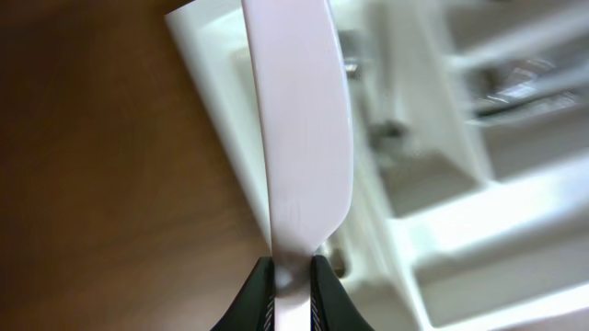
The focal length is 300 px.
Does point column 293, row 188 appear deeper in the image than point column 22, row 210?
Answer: no
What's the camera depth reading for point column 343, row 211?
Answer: 8.4 centimeters
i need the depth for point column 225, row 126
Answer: 23.6 centimeters
